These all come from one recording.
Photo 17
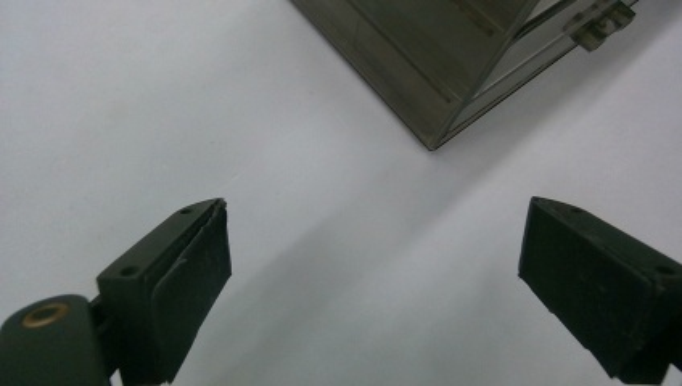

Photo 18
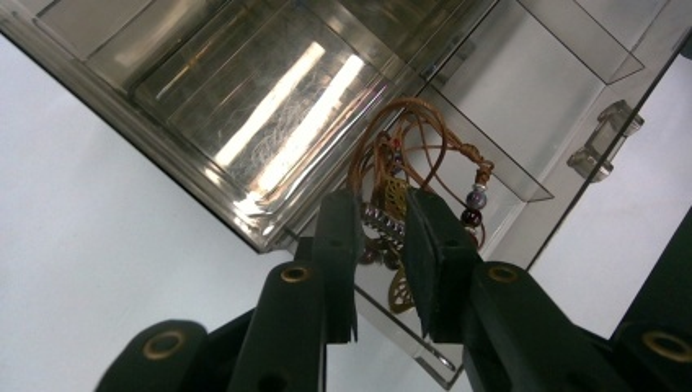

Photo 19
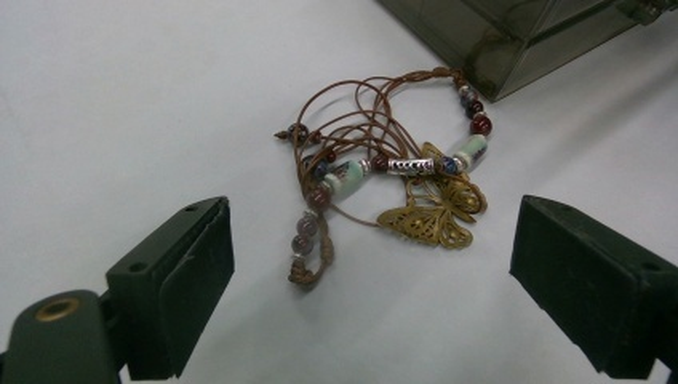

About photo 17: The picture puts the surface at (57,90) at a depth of 0.16 metres.
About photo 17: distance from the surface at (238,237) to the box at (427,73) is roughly 0.10 metres
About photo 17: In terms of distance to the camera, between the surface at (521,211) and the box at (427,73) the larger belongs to the surface at (521,211).
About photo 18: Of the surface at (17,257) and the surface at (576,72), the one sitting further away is the surface at (576,72).
